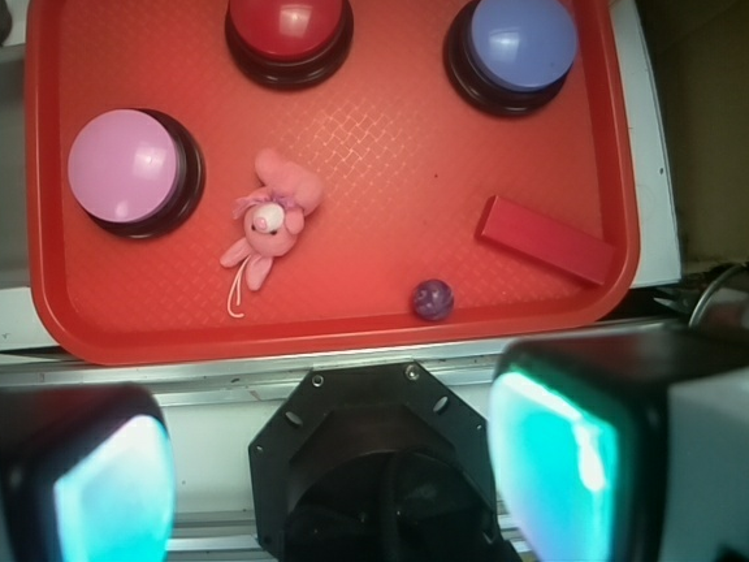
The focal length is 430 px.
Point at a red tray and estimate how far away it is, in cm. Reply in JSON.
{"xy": [368, 172], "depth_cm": 28.9}
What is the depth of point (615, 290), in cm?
27.8
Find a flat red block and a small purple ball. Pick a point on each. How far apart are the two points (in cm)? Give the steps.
Flat red block: pixel (544, 238), depth ≈ 27.9 cm
Small purple ball: pixel (432, 299), depth ≈ 27.2 cm
Difference in the image plane ≈ 8.6 cm
Depth difference = 27.9 − 27.2 = 0.7 cm
Total distance = √(difference in the image plane² + depth difference²) = √(8.6² + 0.7²) = 8.6 cm
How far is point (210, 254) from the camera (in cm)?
28.5
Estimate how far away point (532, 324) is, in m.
0.277
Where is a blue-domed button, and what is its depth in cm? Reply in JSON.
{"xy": [514, 43], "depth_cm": 25.9}
